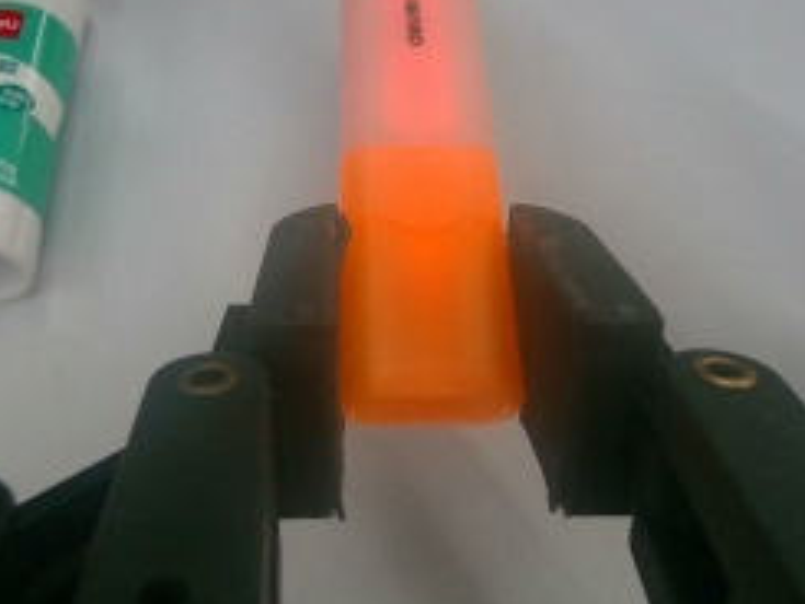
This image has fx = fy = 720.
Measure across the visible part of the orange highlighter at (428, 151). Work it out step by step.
Actual span ≈ 2.0 cm
Opposite edges: (343, 151), (491, 151)
Span in pixels = 491 - 343 = 148 px
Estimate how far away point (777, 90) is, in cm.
18.2
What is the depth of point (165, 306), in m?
0.156
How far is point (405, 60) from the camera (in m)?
0.101
